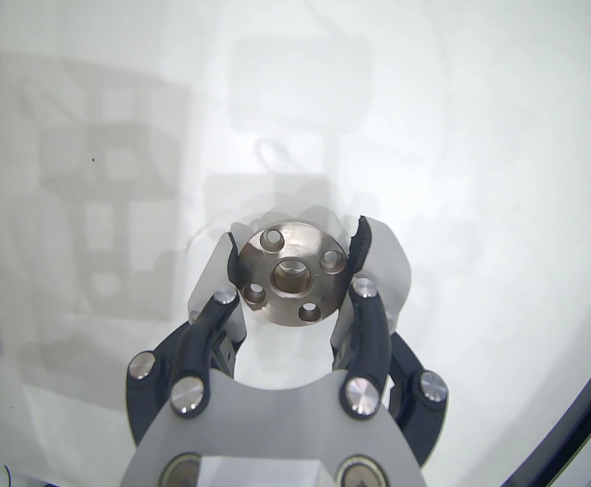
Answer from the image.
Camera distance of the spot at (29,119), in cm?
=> About 10.7 cm
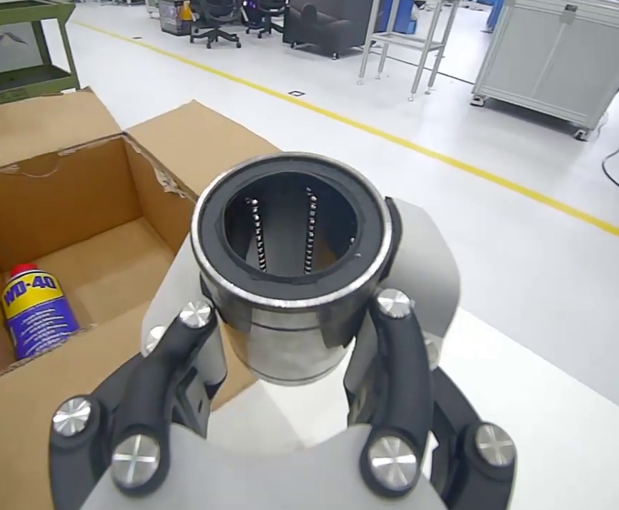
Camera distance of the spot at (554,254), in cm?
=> About 158.8 cm
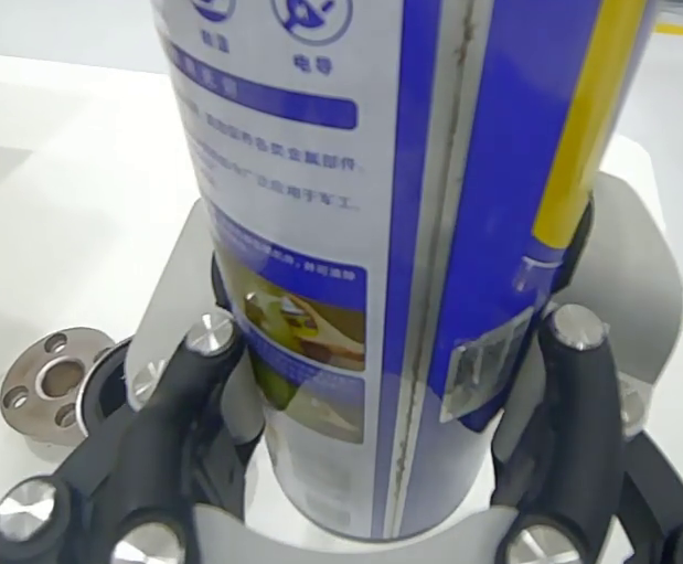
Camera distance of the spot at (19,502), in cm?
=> About 8.0 cm
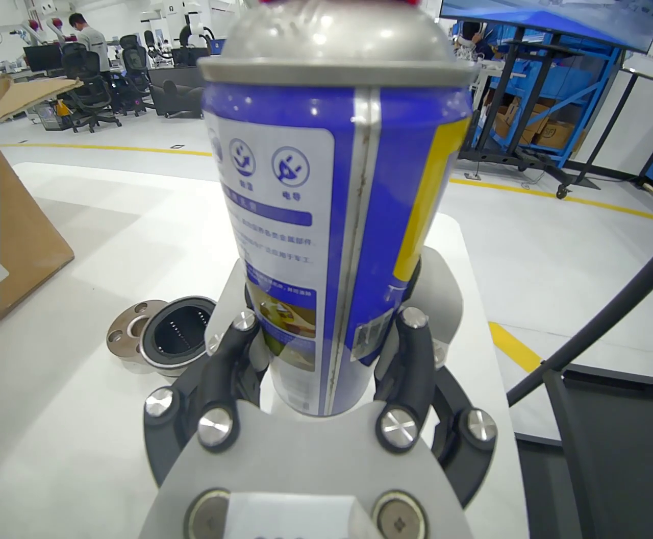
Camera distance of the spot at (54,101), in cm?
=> About 323.2 cm
